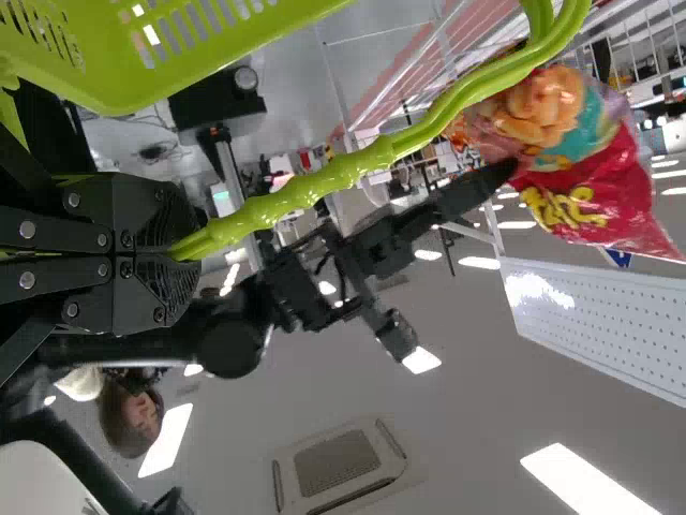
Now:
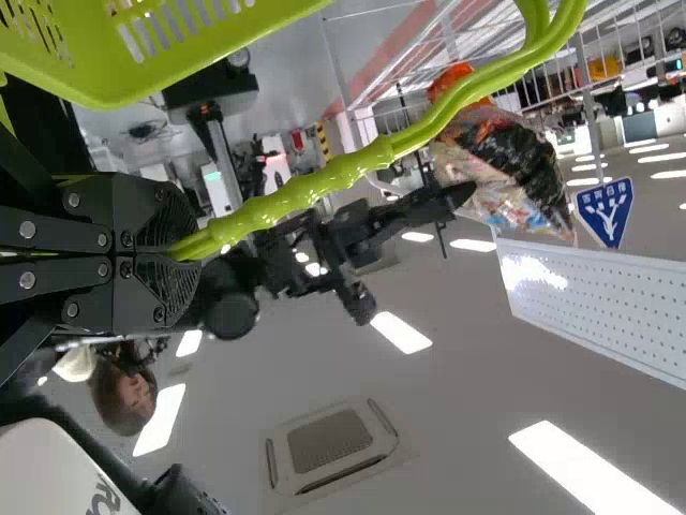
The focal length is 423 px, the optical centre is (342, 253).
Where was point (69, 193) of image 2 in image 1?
on the gripper
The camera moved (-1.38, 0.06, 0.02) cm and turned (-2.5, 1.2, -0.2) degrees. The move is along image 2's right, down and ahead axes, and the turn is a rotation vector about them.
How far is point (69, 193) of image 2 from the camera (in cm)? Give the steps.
Match in image 1: it moves with the camera, so can't triangulate
Estimated depth ≈ 15.0 cm
